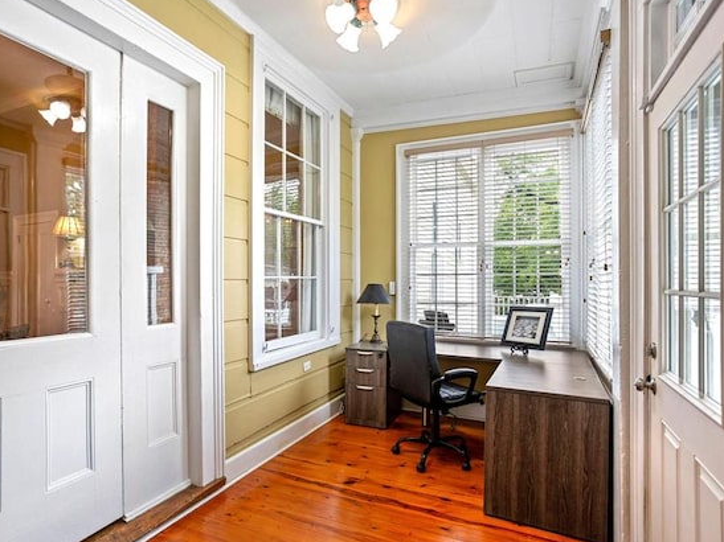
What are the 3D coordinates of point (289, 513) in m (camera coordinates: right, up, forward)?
(-0.38, -1.26, 2.25)

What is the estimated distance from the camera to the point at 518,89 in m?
3.63

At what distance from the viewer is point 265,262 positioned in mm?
2971

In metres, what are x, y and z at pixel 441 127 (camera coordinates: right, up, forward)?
(0.71, 1.29, 3.97)

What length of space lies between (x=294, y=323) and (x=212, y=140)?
1496mm

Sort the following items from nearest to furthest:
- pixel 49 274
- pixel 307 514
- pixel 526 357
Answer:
pixel 49 274 < pixel 307 514 < pixel 526 357

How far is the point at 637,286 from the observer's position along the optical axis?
173 centimetres

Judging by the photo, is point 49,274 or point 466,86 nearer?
point 49,274

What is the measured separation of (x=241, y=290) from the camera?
8.76 ft

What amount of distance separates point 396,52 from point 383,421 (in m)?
2.74

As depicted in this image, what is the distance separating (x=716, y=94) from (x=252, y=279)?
232 centimetres

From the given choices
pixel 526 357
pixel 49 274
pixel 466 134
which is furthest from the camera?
pixel 466 134

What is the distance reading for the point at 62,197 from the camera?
1.80 metres

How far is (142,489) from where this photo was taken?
2100 millimetres

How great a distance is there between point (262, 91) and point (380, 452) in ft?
8.43

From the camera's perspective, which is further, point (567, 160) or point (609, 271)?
point (567, 160)

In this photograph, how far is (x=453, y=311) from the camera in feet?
13.0

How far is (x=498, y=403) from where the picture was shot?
2.30 metres

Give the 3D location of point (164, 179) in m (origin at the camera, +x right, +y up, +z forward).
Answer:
(-1.04, 0.49, 2.27)

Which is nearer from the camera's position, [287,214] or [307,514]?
[307,514]

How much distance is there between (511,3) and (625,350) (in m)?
1.97

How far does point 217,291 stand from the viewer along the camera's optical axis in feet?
7.99

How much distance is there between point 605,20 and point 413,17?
1.00 metres
